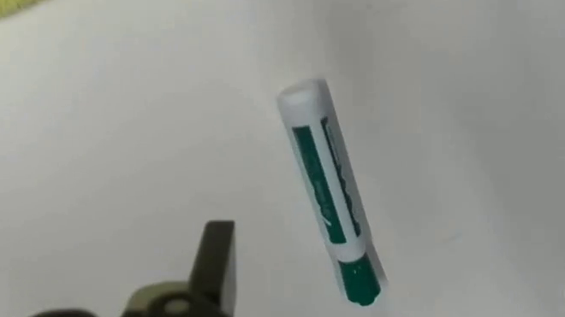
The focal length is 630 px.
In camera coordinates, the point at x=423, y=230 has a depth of 0.335m.
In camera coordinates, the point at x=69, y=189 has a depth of 0.311m.
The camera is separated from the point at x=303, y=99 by 0.307m.
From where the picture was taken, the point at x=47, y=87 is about 0.297m away.
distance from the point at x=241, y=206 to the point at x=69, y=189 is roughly 0.085m
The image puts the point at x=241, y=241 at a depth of 0.328m.
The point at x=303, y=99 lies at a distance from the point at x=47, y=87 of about 0.121m.
